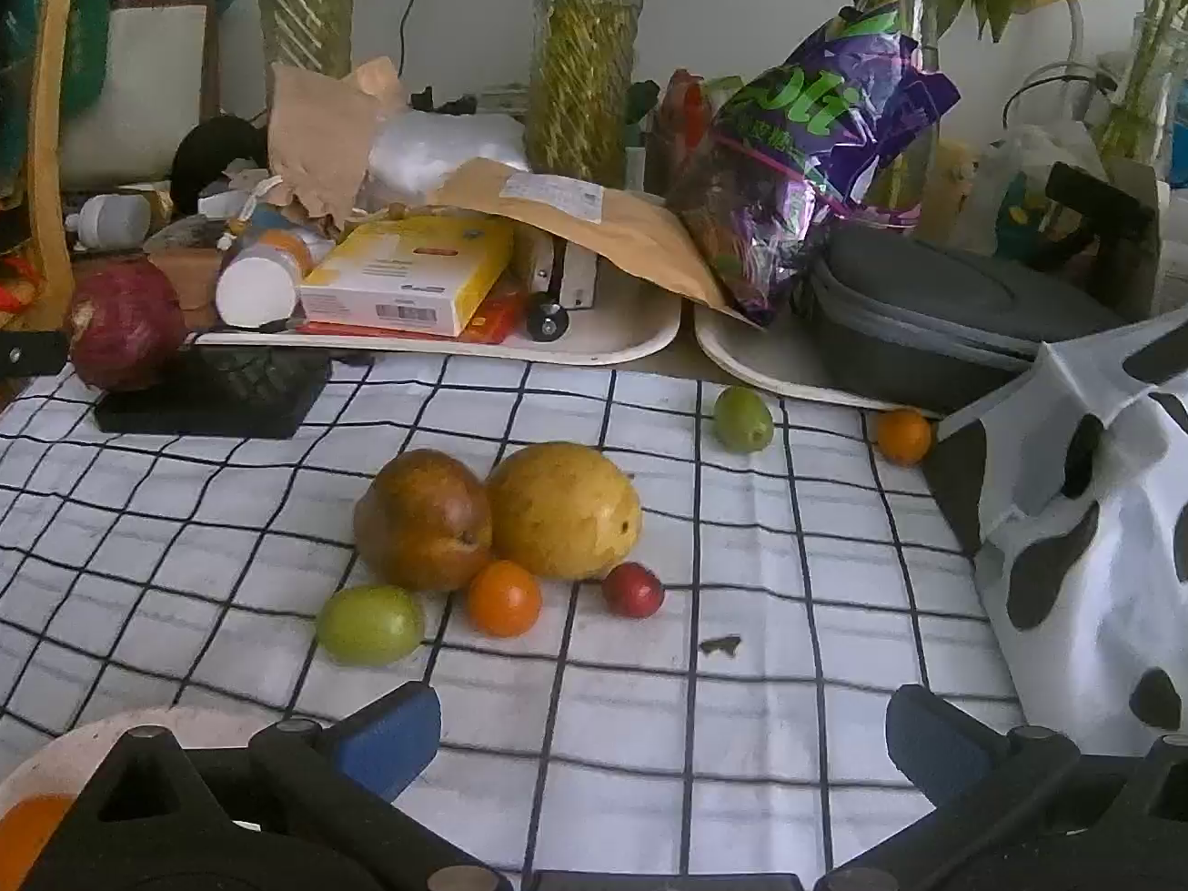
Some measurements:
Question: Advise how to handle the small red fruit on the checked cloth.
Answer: Grip it gently so it isn't crushed

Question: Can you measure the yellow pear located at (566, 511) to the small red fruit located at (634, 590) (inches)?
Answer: approximately 1.5 inches

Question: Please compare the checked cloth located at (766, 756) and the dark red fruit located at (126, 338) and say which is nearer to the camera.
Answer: the checked cloth

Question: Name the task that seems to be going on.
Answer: Picking up fruit, it seems

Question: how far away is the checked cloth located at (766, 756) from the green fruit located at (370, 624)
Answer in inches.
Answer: approximately 5.5 inches

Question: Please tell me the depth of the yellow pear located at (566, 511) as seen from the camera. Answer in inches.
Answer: approximately 9.1 inches

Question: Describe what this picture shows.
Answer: A two-jawed gripper is held over a table with a white checked cloth, where several small fruits lie in front of a cluttered row of packages, trays and vases.

